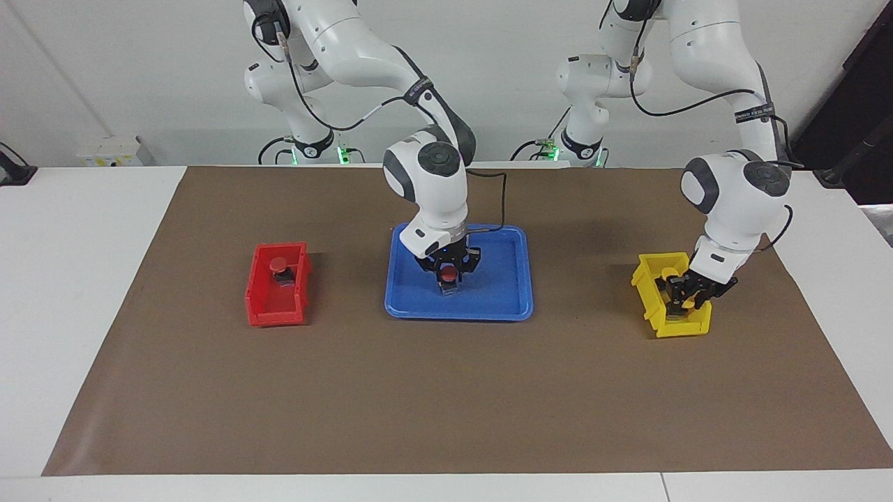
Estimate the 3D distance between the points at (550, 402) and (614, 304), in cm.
28.4
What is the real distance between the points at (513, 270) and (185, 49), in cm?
145.7
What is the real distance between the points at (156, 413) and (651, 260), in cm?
108.8
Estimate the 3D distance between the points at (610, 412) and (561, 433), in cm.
11.3
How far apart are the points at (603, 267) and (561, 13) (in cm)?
98.6
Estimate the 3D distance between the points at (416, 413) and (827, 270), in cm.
107.2
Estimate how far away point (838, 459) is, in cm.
81.2
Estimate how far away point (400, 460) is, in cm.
79.3
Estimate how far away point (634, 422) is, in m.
0.841
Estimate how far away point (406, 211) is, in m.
1.146
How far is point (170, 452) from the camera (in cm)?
79.8
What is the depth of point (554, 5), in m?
1.489
